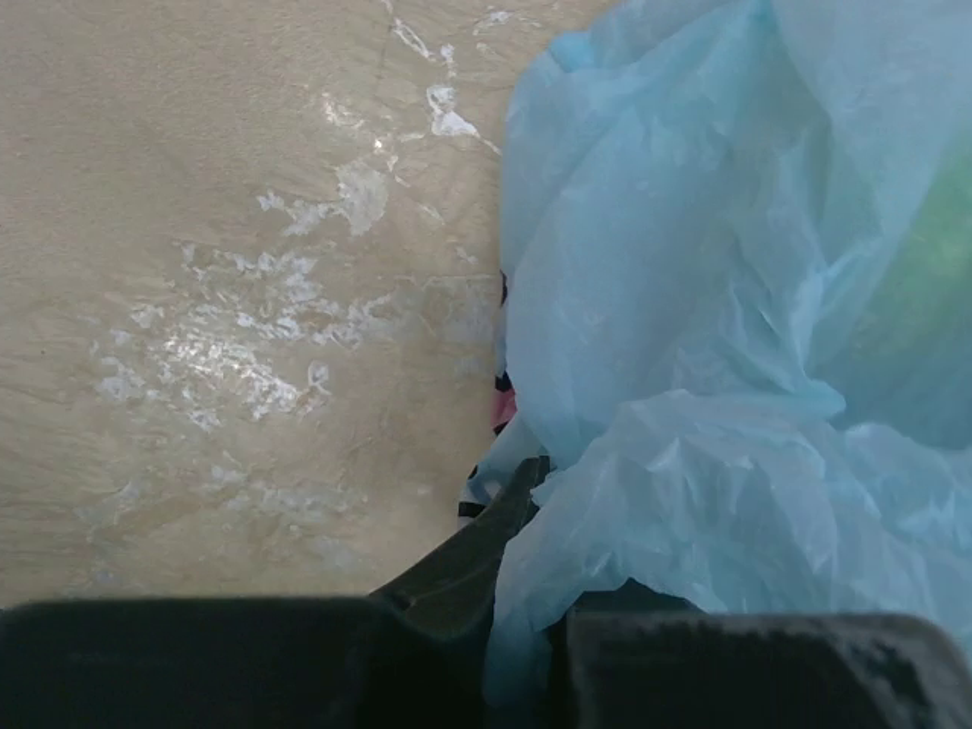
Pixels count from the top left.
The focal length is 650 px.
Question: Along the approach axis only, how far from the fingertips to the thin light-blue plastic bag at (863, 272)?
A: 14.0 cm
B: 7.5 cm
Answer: B

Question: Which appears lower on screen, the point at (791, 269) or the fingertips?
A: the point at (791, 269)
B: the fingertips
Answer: B

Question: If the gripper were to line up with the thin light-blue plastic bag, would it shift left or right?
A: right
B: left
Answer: A

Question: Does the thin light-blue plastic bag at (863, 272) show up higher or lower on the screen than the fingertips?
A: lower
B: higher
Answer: B

